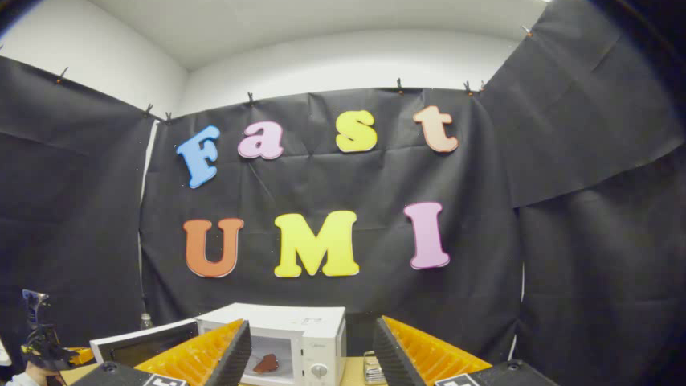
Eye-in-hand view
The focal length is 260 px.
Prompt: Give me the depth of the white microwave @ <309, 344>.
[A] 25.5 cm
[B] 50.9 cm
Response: B

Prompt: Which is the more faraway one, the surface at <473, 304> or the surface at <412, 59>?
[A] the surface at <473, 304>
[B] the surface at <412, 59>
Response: B

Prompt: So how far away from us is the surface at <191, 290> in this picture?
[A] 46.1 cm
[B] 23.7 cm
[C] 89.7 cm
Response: C

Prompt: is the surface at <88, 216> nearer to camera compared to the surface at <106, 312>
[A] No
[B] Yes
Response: A

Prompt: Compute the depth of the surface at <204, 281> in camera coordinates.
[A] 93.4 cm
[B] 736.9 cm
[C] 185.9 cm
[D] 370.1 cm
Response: A

